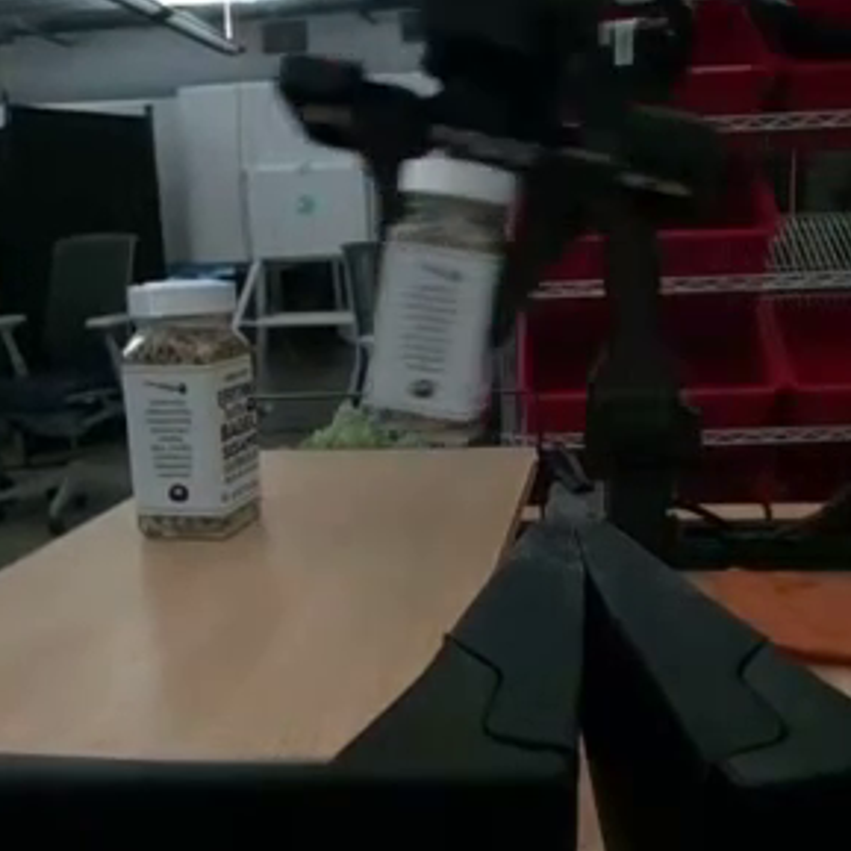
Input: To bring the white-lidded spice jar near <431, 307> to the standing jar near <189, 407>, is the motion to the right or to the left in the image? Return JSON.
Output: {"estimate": "left"}
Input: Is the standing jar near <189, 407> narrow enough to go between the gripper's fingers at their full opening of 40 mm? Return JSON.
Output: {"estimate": false}
